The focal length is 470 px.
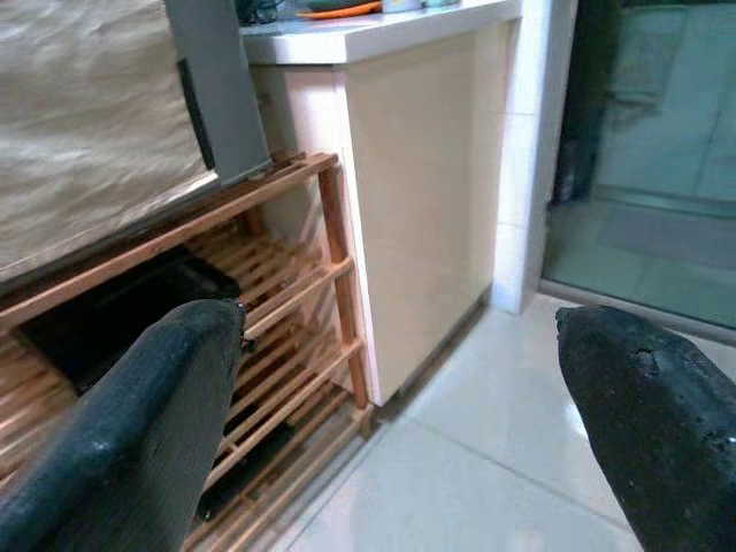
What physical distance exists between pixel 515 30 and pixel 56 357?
37.89 inches

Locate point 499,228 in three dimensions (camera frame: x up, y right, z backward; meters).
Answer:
(0.109, 0.313, -1.126)

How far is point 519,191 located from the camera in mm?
1060

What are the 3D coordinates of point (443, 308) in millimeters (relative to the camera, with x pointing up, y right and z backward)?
(-79, 159, -1019)

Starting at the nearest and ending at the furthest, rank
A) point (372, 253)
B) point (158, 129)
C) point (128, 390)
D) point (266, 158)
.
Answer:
1. point (128, 390)
2. point (158, 129)
3. point (266, 158)
4. point (372, 253)

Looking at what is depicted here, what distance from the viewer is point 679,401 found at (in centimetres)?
6.5

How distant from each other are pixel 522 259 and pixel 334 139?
0.64m

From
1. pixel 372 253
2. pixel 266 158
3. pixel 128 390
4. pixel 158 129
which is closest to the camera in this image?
pixel 128 390

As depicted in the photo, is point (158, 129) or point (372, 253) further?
point (372, 253)

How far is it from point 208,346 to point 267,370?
829mm

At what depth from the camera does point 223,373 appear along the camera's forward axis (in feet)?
0.28

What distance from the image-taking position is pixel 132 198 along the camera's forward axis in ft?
1.56

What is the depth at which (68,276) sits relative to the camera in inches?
17.95

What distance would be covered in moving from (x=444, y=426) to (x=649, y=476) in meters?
0.97

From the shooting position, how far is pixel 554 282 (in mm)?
1287

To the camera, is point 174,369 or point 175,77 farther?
point 175,77

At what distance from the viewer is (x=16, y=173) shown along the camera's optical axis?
398 mm

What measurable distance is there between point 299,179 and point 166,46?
230mm

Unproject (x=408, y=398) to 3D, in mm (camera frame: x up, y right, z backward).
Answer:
(-287, 87, -1060)

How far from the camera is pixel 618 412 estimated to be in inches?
3.08

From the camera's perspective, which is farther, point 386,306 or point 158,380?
point 386,306

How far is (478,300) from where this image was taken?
1.25 m

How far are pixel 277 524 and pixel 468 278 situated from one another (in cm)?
64.0
